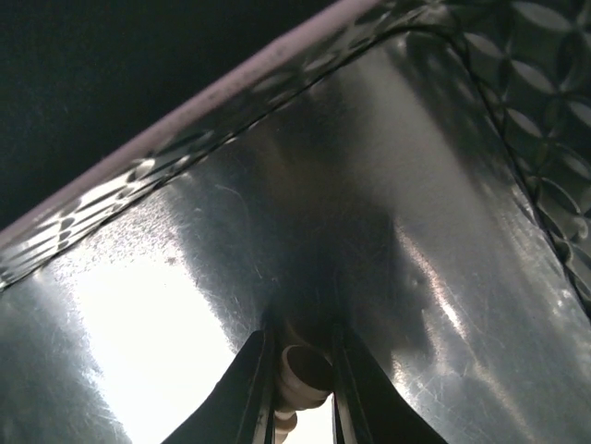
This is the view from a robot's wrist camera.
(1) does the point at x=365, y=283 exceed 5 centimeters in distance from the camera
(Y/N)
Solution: Y
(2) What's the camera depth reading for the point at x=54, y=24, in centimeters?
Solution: 8.4 centimeters
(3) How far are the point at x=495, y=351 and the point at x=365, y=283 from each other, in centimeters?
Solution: 4.1 centimeters
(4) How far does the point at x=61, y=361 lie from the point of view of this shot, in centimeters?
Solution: 10.2 centimeters
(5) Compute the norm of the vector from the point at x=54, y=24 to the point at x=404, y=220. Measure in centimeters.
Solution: 9.5 centimeters
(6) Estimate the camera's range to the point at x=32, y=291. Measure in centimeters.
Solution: 9.8 centimeters
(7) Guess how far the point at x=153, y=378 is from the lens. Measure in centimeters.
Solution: 10.2 centimeters
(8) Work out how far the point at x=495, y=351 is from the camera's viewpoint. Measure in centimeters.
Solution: 9.7 centimeters
